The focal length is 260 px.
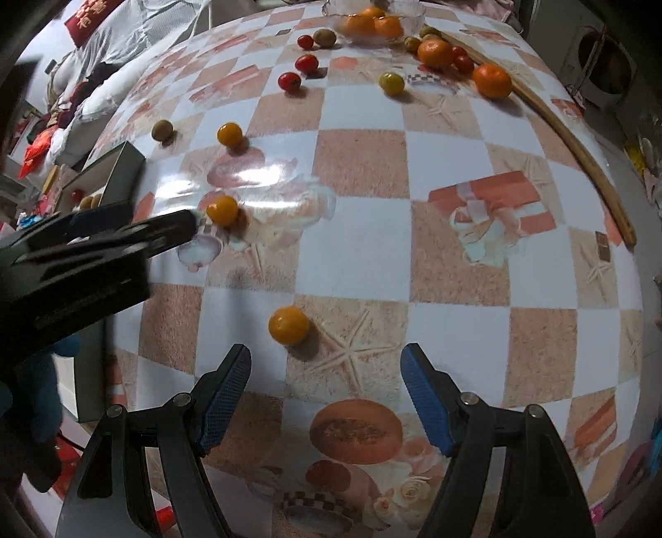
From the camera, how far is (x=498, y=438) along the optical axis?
59 millimetres

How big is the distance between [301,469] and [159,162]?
0.301 metres

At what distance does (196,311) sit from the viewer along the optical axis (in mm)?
159

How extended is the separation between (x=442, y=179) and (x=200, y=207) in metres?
0.179

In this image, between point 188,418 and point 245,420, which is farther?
point 245,420

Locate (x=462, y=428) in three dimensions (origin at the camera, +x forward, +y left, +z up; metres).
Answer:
(0.062, -0.043, -0.046)

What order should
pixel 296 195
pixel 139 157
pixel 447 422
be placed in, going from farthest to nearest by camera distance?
1. pixel 139 157
2. pixel 296 195
3. pixel 447 422

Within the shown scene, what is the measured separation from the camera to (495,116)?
0.495ft

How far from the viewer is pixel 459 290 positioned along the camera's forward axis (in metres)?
0.132

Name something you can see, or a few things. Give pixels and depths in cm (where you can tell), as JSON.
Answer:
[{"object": "yellow tomato", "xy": [289, 325], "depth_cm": 12.9}, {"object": "wooden stick", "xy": [579, 145]}]

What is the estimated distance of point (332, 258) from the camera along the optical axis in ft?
0.490

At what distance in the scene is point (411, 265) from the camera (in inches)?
5.52

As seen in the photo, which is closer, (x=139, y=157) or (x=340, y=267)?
(x=340, y=267)

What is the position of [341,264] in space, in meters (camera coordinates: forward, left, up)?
(0.148, -0.010, 0.010)

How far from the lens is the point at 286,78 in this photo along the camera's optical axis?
175 millimetres

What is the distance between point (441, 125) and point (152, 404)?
0.318 metres

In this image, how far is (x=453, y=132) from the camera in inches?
6.05

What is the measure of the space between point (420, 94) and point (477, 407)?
0.232 m
